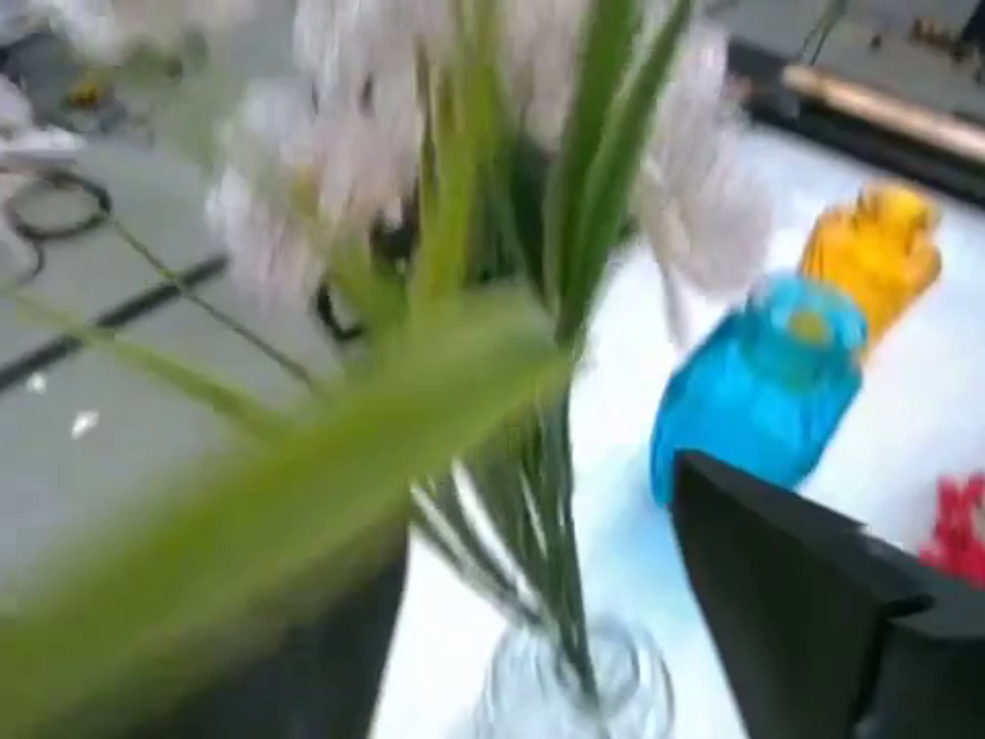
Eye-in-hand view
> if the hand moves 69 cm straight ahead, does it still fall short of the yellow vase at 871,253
No.
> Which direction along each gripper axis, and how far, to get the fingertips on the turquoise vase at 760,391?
10.4 cm right; 4.4 cm down; 15.9 cm forward.
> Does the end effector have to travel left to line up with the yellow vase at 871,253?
No.
